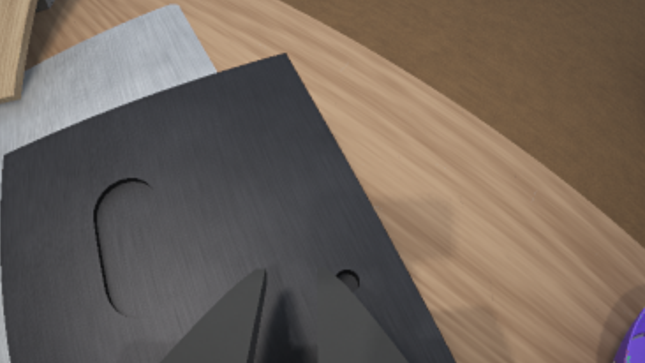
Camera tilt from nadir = 30 degrees
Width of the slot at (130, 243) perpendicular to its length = 3 cm
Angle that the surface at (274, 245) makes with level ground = 0 degrees
